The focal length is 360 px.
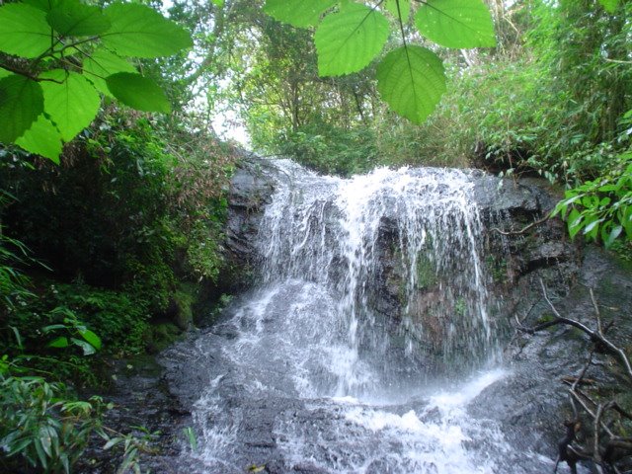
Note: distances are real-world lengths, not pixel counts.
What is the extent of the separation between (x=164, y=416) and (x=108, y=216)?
2.35 m

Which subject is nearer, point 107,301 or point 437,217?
point 107,301

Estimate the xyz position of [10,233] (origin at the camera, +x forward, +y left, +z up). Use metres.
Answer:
(3.92, 3.33, 0.04)

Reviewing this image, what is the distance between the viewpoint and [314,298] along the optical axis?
6.10 metres

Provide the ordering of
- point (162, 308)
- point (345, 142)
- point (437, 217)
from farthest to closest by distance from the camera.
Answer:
point (345, 142) > point (437, 217) > point (162, 308)

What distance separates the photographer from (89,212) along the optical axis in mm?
4176

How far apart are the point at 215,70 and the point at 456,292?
5.73 meters

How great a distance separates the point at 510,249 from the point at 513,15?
6572mm

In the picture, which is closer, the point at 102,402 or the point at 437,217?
the point at 102,402

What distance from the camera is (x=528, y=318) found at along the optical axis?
15.8ft

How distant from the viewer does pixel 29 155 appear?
11.6 feet

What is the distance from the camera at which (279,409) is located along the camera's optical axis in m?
3.55

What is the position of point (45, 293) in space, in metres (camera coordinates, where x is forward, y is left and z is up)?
(3.65, 2.74, -0.58)

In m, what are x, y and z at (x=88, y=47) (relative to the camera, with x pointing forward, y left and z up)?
(0.56, 0.36, 0.30)

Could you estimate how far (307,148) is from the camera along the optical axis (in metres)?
10.1

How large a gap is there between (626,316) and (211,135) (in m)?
6.25

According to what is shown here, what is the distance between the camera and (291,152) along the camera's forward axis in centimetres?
1037

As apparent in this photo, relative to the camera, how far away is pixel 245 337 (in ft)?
17.9

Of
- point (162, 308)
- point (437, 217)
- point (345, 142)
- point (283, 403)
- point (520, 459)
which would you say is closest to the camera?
point (520, 459)

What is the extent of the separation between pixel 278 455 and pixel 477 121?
6193 mm

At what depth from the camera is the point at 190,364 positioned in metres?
4.42

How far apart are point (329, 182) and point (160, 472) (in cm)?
697
